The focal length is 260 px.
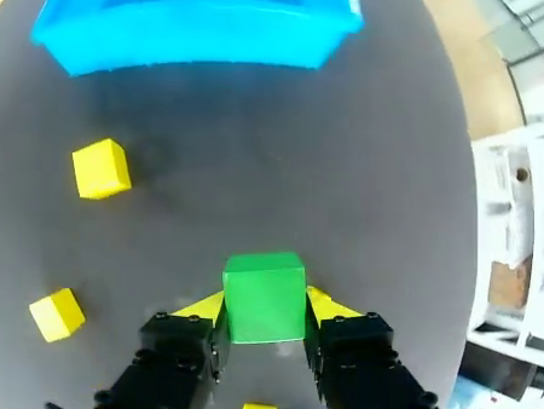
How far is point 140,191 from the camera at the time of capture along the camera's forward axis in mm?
164

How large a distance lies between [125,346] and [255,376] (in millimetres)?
107

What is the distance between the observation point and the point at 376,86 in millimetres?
208

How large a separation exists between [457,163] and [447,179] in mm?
29

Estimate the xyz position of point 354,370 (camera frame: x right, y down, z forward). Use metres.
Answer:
(0.023, 0.048, 0.059)

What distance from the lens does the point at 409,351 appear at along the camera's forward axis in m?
0.203

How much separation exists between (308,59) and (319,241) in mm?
146

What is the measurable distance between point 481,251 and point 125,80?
1616 mm

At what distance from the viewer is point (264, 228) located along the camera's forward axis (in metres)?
0.180

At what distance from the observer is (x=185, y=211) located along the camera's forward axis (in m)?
0.170

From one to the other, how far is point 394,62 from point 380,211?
0.526 feet

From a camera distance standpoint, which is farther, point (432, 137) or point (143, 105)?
point (432, 137)

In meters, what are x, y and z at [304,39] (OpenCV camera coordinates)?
(0.022, -0.118, 0.154)

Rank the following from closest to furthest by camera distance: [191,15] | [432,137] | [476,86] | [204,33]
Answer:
1. [191,15]
2. [204,33]
3. [432,137]
4. [476,86]

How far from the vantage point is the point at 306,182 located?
188mm

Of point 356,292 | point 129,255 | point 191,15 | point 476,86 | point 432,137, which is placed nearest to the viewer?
point 191,15

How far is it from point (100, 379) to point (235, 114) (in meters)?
0.251

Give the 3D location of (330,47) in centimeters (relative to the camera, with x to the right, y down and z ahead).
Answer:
(4.4, -11.9, 16.5)

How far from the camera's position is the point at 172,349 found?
64 mm

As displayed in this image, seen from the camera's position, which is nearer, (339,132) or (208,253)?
(208,253)

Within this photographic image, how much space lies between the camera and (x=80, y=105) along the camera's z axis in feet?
0.505

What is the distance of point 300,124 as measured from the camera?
190 mm
